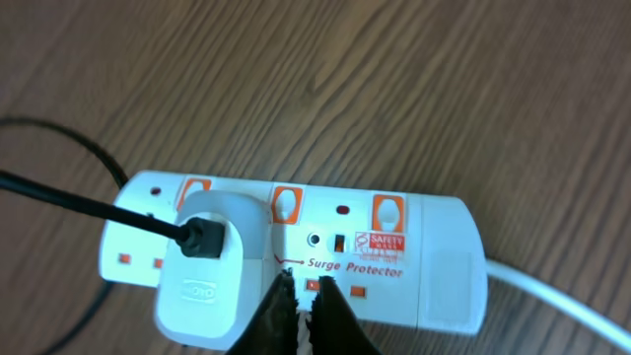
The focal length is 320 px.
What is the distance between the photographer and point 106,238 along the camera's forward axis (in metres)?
0.18

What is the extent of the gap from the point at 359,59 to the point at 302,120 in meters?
0.06

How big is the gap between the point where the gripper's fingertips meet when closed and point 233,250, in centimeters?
5.3

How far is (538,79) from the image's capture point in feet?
0.62

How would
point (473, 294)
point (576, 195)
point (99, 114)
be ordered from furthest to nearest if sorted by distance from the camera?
1. point (99, 114)
2. point (576, 195)
3. point (473, 294)

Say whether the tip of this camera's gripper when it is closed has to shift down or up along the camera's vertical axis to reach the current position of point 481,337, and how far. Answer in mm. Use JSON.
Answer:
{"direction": "down", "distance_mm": 50}

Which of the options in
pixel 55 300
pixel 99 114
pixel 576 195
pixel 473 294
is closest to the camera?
pixel 473 294

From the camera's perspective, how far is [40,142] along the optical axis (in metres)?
0.23

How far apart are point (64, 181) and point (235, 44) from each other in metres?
0.15

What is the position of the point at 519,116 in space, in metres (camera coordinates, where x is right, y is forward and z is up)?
(0.121, 0.187, 0.035)

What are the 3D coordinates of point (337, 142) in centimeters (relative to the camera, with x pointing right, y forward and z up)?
(1.6, 20.2, 2.1)

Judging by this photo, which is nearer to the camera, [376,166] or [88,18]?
[376,166]

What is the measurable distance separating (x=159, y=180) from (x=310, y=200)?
0.09m

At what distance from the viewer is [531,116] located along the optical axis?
18.6cm

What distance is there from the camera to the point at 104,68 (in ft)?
0.79

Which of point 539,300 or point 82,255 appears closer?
point 539,300

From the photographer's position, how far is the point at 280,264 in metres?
0.17

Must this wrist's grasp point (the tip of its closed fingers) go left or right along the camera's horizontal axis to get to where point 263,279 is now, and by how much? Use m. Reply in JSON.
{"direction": "left", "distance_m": 0.022}

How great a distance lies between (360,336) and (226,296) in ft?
0.29

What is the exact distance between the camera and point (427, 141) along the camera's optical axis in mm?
193

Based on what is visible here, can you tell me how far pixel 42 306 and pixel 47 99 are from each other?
5.92 inches

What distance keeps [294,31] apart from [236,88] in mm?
57

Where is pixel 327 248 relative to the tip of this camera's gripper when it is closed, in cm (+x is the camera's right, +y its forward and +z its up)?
(0.8, 6.8, -0.2)

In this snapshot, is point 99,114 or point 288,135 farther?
point 99,114

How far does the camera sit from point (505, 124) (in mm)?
188

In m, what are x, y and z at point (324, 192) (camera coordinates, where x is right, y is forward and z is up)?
(0.006, 0.175, -0.009)

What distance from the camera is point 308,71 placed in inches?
8.46
